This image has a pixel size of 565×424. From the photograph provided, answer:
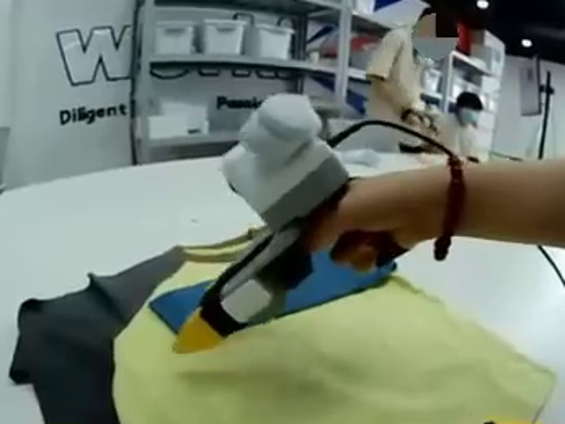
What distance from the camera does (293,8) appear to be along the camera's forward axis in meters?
2.67

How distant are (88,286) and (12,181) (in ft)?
8.02

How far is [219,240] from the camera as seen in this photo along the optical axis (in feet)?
1.67

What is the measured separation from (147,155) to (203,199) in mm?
1564

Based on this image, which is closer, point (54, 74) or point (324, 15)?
point (54, 74)

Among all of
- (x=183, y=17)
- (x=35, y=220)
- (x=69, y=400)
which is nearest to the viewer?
(x=69, y=400)

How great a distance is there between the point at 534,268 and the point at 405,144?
1.33 metres

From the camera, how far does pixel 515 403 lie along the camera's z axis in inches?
8.55

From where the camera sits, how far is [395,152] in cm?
168.0

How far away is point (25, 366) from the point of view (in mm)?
218

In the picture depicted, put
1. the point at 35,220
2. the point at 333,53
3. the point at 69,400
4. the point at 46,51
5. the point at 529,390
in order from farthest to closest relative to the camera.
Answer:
the point at 333,53
the point at 46,51
the point at 35,220
the point at 529,390
the point at 69,400

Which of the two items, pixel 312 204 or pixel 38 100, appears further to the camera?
pixel 38 100

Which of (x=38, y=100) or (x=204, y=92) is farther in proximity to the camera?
(x=204, y=92)

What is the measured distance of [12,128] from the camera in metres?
1.92

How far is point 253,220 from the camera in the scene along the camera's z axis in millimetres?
597

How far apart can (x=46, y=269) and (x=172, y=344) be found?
0.862ft

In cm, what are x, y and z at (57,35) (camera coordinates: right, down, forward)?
(-162.7, -141.5, 193.8)

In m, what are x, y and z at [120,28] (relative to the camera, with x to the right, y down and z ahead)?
(-1.215, -1.475, 2.195)

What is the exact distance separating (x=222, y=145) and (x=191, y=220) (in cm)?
216.9

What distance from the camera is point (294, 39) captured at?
3.03 meters

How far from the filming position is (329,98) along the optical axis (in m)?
3.26

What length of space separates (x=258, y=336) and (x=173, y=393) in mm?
99

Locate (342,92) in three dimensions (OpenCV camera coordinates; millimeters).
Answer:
(465, -970, 2631)
